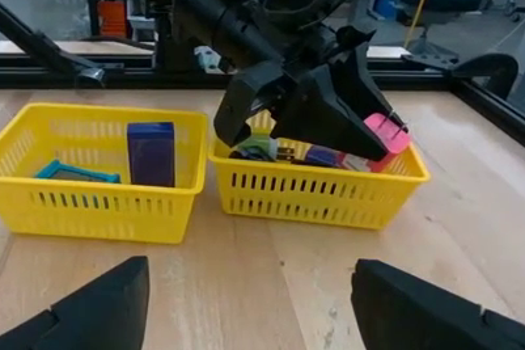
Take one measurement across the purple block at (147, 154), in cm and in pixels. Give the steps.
Real size ≈ 3.5 cm
Edges: (127, 154), (174, 154)
Size in pixels = 174 - 127 = 47 px
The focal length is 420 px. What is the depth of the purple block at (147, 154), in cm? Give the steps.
Depth = focal length × real size / size in pixels = 420 × 3.5 / 47 = 31.3 cm
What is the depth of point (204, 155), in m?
0.299
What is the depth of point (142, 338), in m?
0.098
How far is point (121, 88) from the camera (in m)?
0.510
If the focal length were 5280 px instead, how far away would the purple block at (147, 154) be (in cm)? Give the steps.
Depth = focal length × real size / size in pixels = 5280 × 3.5 / 47 = 393.2 cm
